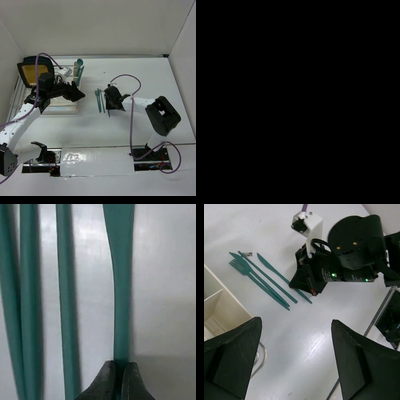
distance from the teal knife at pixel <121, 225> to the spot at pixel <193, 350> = 6.7 centimetres
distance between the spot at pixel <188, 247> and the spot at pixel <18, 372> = 10.9 centimetres
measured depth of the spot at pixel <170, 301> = 13.8 centimetres
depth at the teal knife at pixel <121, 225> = 13.6 centimetres
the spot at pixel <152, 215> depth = 13.4 centimetres
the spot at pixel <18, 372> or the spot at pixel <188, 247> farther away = the spot at pixel <18, 372>
